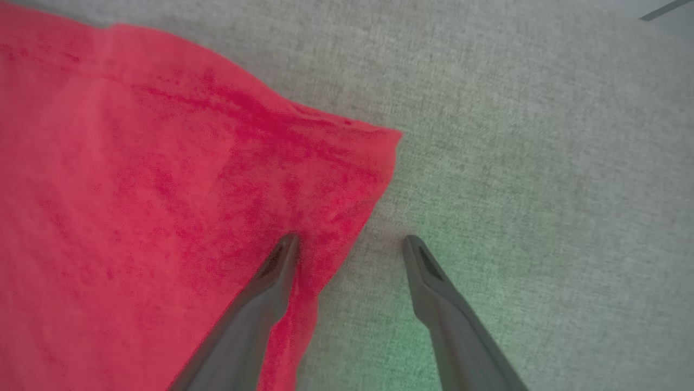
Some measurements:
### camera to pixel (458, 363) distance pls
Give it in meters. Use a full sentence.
Relative to the camera, pixel (458, 363) sits at a depth of 0.060 meters.

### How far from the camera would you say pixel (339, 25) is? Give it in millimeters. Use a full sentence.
Pixel (339, 25) lies at roughly 112 millimeters from the camera.

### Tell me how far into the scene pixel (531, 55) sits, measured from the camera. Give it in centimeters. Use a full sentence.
From the lens, pixel (531, 55) is about 11.3 centimeters away.

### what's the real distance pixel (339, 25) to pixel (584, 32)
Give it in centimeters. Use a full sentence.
The straight-line distance between pixel (339, 25) and pixel (584, 32) is 10.8 centimeters.

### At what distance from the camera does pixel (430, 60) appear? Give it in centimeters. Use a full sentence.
Relative to the camera, pixel (430, 60) sits at a depth of 11.3 centimeters.

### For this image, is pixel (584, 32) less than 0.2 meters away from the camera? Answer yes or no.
yes

